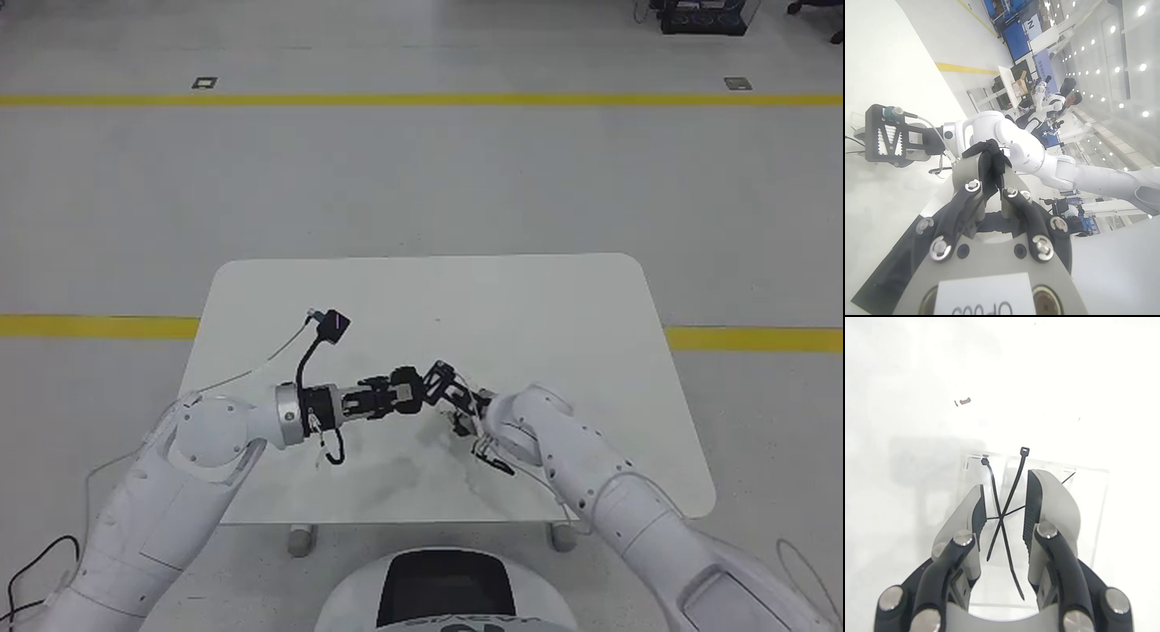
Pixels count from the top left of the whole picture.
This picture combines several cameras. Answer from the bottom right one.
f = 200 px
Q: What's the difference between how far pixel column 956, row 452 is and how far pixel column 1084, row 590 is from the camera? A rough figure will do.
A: Roughly 4 inches farther from the camera.
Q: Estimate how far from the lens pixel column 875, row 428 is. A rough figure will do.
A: Approximately 6 inches.
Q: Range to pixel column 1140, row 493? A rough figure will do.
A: 7 inches.
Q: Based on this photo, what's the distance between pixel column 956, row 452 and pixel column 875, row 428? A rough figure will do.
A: Roughly 2 inches.
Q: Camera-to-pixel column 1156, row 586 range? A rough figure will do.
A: 7 inches or so.
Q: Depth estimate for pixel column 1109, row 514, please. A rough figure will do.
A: The camera is 7 inches from pixel column 1109, row 514.
